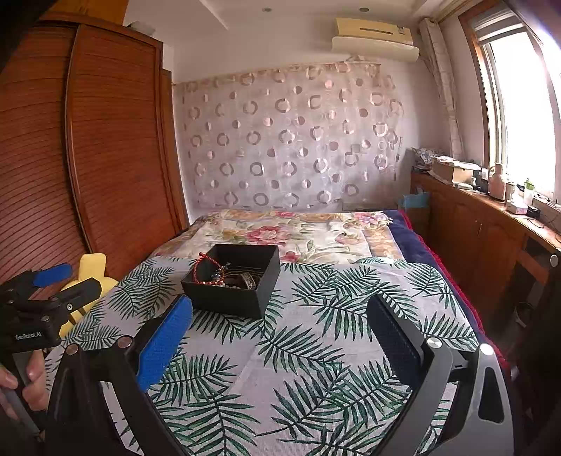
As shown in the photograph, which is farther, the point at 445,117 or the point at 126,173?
the point at 445,117

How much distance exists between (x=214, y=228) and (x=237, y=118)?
4.207ft

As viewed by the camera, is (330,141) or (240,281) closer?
(240,281)

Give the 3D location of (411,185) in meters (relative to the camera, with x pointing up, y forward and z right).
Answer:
(0.521, 1.877, 1.353)

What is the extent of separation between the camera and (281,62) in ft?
5.352

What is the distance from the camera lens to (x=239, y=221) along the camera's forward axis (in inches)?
57.34

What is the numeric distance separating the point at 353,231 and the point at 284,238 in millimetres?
404

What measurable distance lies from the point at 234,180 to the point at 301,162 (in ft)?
2.367

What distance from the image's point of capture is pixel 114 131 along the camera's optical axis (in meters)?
0.765

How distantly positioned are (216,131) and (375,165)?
65.11 inches

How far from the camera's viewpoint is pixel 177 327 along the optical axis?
0.088 m

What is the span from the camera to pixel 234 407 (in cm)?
17.3

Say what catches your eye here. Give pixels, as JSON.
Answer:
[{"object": "red cord bracelet", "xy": [201, 268]}]

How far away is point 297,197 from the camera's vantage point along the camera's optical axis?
218.8cm

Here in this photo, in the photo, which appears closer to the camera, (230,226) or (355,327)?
(355,327)

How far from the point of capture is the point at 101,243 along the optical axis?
29.77 inches

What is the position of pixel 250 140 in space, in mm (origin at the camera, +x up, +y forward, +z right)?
(960, 2000, -291)

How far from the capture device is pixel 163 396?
0.175 meters
